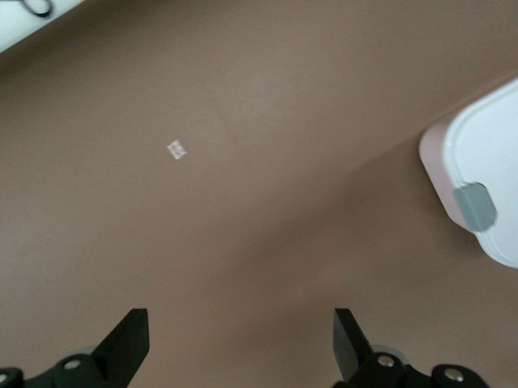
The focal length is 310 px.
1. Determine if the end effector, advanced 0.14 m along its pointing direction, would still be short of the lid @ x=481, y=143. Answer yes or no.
Yes
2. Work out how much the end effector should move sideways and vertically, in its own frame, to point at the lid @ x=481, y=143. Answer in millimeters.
right: 293 / up: 111
